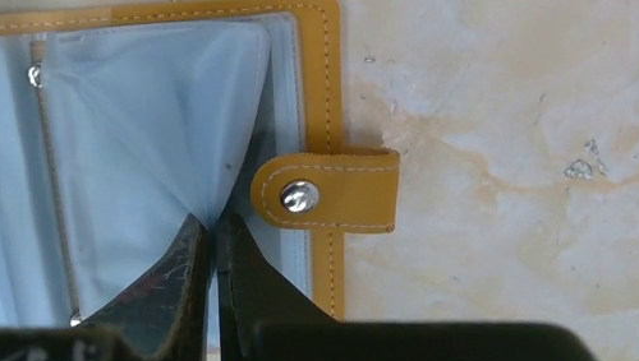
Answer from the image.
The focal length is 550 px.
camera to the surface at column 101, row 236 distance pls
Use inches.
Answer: Roughly 6.0 in.
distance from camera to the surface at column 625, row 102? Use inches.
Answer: The depth is 6.4 in.
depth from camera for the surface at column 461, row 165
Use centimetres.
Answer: Close to 16.2 cm.
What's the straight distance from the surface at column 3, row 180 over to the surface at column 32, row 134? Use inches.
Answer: 0.6 in
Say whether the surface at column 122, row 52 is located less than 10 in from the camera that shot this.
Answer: Yes.
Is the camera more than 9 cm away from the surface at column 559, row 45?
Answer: Yes.
